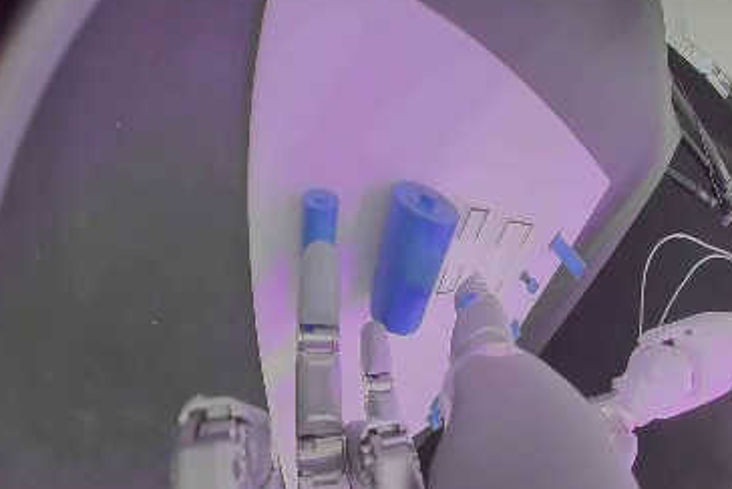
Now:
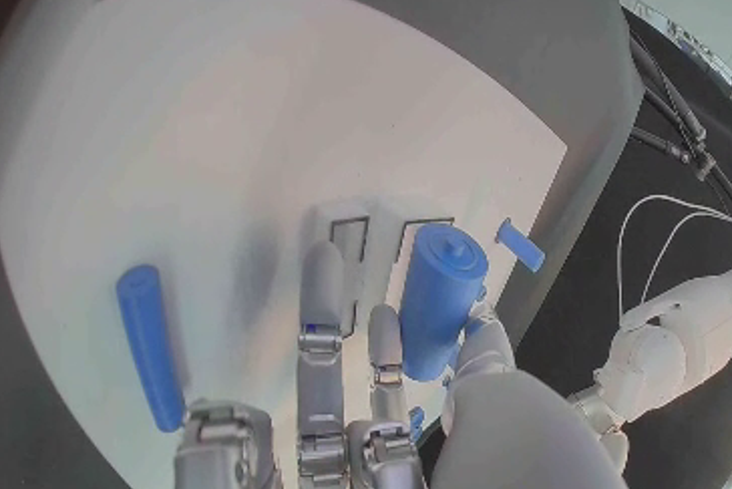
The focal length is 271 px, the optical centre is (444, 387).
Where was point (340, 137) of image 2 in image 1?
[482, 153]
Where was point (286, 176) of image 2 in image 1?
[450, 167]
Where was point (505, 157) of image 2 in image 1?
[566, 186]
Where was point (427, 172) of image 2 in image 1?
[519, 187]
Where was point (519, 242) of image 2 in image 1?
[566, 253]
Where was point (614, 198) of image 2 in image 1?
[644, 229]
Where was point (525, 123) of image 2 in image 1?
[583, 162]
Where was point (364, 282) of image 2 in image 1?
[472, 254]
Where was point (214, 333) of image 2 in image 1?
[375, 255]
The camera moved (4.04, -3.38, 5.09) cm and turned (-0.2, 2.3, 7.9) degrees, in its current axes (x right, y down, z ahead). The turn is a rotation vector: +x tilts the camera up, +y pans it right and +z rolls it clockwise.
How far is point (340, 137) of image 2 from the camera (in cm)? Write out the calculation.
In image 1: (482, 153)
Lens distortion: too large to triangulate
Depth ≈ 8.1 cm
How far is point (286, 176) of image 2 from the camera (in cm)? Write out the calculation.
In image 1: (450, 167)
Lens distortion: too large to triangulate
Depth ≈ 7.4 cm
